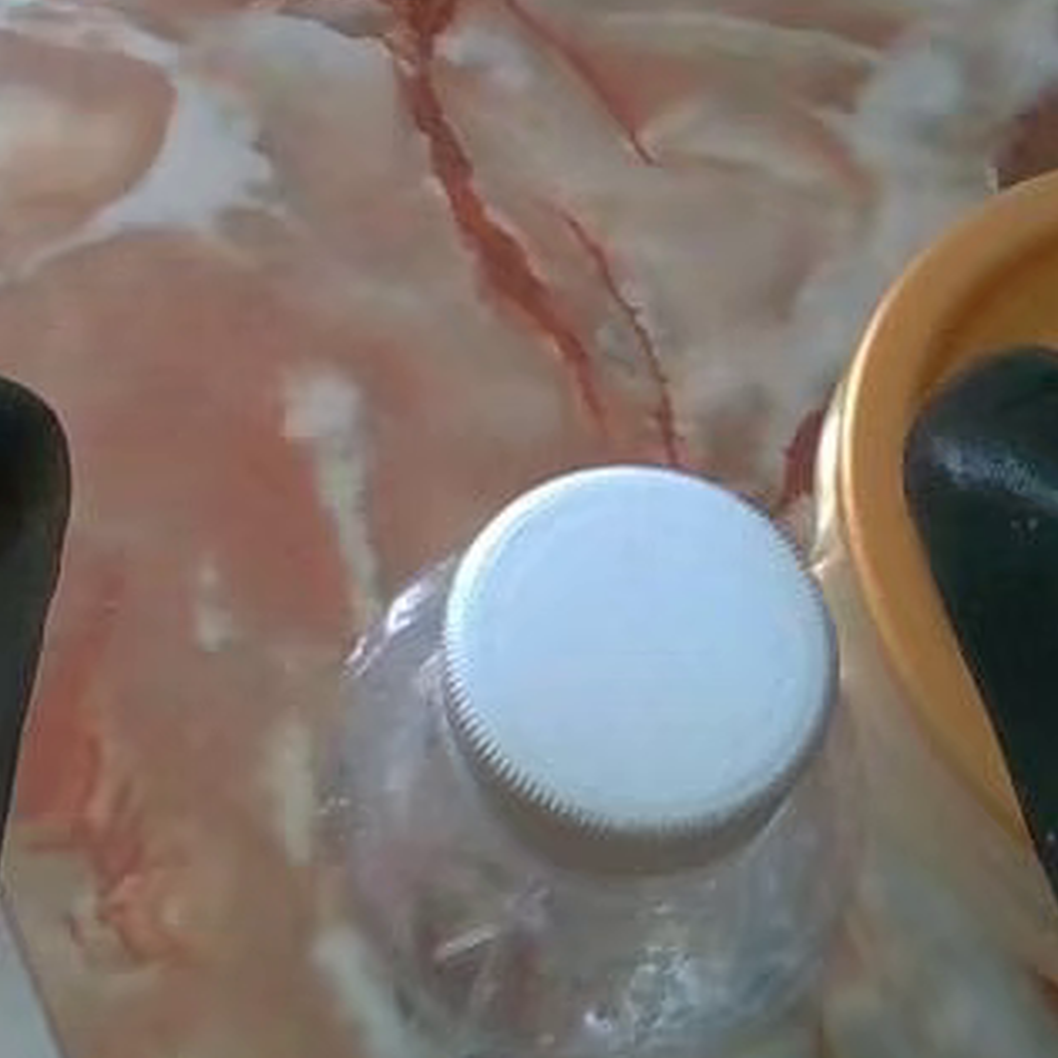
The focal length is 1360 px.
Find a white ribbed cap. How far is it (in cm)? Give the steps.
Location: (636, 626)
Edge pixels: (639, 468), (639, 868)
Span in the image = 868 - 468 = 400 px
Actual span ~ 2.9 cm
Distance from the camera = focal length * actual span / span in the image = 1360 * 2.9 / 400 = 9.9 cm
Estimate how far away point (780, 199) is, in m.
0.280
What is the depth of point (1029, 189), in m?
0.208
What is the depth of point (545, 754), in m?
0.091
